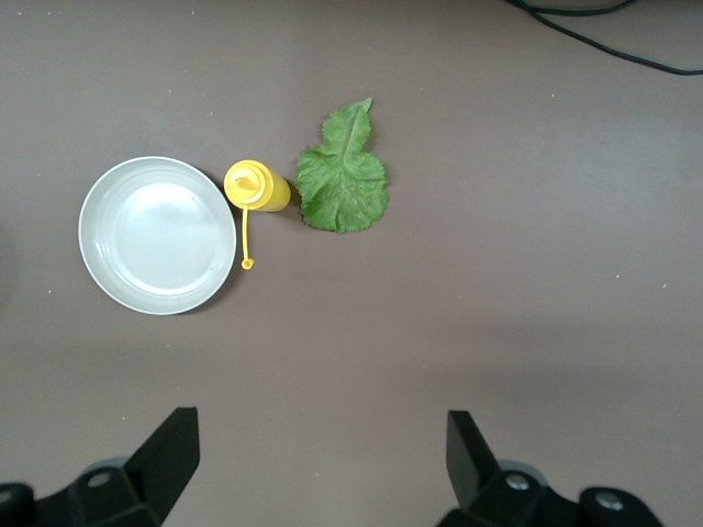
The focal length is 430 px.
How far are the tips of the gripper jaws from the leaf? Straight-line range from the fingertips to the leaf: 16.0 inches.
